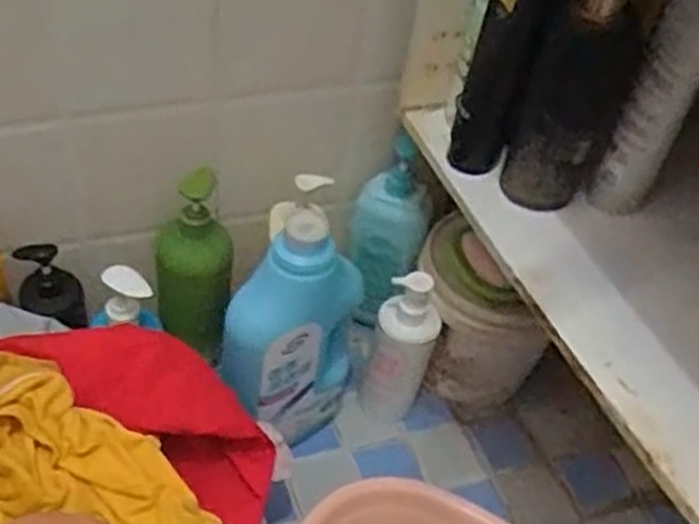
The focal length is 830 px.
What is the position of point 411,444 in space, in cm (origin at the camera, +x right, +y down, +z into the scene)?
(7.3, 21.7, 97.4)

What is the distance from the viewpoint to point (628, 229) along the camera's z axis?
0.762 m

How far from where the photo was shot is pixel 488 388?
3.286ft

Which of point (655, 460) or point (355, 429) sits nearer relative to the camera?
point (655, 460)

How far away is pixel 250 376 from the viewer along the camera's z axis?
82.5cm

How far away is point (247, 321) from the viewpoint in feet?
2.640

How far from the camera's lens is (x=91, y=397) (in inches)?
26.15

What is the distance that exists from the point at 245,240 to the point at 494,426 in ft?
1.241

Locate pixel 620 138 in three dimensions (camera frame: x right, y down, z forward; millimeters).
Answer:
(220, -97, 738)

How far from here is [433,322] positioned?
91.2 cm

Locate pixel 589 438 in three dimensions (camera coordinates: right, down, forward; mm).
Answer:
(278, 208, 987)

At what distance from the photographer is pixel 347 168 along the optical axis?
974 millimetres

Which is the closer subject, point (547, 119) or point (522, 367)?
point (547, 119)

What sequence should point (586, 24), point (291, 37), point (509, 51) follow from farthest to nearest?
point (291, 37)
point (509, 51)
point (586, 24)

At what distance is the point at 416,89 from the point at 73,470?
0.494 m

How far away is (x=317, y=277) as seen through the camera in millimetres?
774

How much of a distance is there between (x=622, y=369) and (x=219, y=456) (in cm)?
33.6

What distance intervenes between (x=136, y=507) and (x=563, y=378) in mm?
571

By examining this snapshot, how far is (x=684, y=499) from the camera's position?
0.557m

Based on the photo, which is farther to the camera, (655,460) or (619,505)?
(619,505)

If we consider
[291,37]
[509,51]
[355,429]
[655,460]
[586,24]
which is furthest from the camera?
[355,429]

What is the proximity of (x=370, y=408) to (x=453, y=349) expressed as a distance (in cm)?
11.6

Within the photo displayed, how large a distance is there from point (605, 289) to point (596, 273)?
0.065 ft
